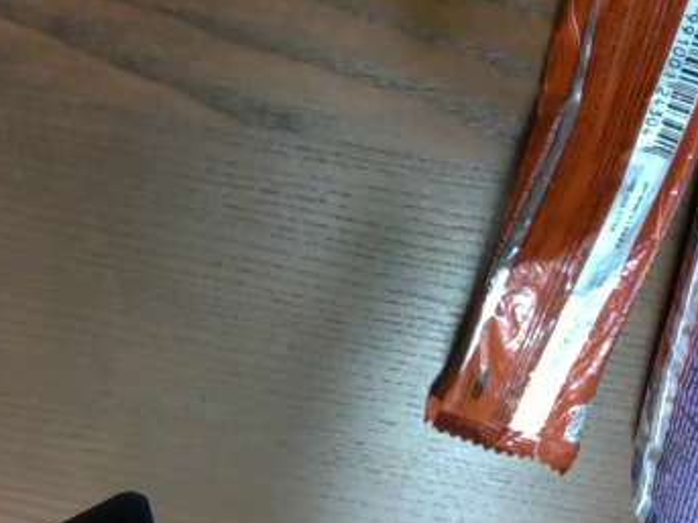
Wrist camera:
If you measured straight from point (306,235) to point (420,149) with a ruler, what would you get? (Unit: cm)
I'd say 4.4 centimeters.

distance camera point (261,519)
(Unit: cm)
Approximately 26.2 centimeters.

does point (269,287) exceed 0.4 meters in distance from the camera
No

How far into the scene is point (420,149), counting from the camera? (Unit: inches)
Looks like 7.2 inches.

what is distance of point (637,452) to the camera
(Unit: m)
Somewhere near 0.195 meters.

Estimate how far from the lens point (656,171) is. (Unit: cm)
The depth is 14.1 centimeters.

